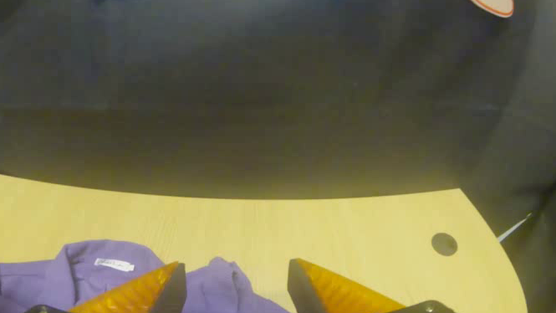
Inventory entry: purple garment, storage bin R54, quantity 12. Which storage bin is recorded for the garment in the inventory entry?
The inventory entry records storage bin R54.
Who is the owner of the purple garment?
The owner of the purple garment cannot be determined from the photo.
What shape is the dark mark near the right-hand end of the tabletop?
Round
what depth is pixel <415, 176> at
The depth is 442 mm.
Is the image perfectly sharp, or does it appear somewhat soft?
The image appears somewhat soft, with little fine detail visible.
